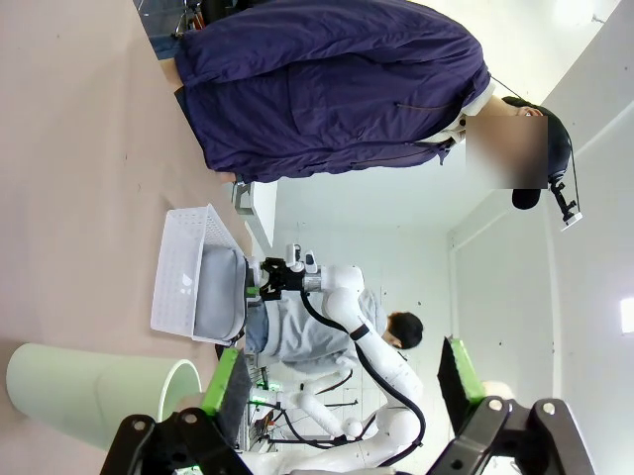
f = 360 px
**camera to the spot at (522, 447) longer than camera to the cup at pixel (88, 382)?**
No.

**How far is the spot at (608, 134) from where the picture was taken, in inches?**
About 64.0 inches.

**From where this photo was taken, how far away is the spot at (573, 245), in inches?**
About 79.1 inches.

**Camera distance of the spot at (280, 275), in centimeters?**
About 101.8 centimeters.

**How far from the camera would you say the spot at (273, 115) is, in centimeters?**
About 72.6 centimeters.

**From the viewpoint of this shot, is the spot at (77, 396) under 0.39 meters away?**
Yes.

